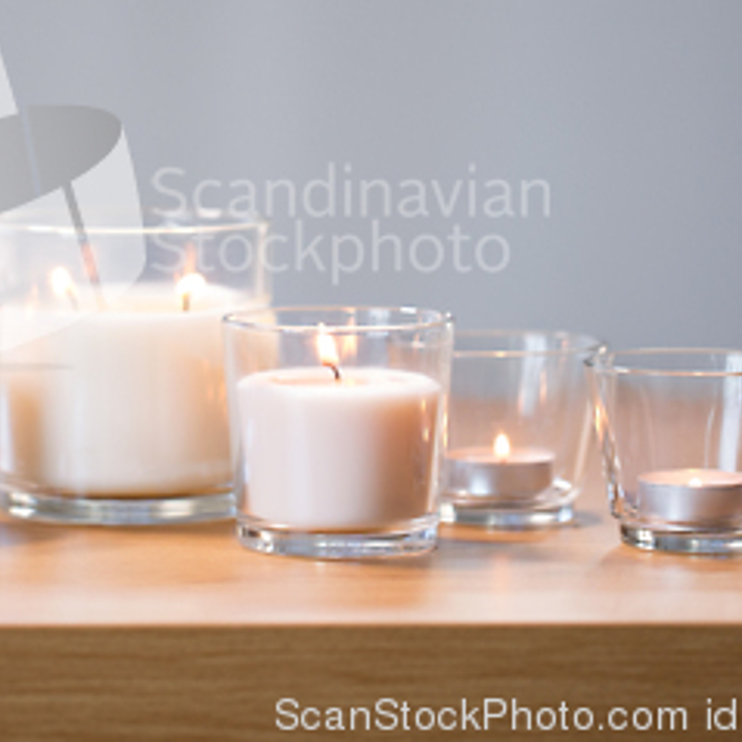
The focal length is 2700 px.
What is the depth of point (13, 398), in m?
0.932
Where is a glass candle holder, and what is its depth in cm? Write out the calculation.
Pixel: (116, 361)
Edges: (97, 523), (135, 212)
Span in pixels = √((135 - 97)² + (523 - 212)²) = 313 px
True span ≈ 10.7 cm
Depth = focal length × true span / span in pixels = 2700 × 10.7 / 313 = 92.3 cm
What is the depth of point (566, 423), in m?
0.934
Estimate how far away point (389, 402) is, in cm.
86.0
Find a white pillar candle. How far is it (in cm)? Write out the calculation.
Pixel: (122, 395)
Edges: (1, 451), (246, 302)
Span in pixels = √((246 - 1)² + (451 - 302)²) = 287 px
True span ≈ 9.8 cm
Depth = focal length × true span / span in pixels = 2700 × 9.8 / 287 = 92.2 cm
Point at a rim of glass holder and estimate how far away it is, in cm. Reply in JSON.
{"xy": [144, 228], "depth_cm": 93.2}
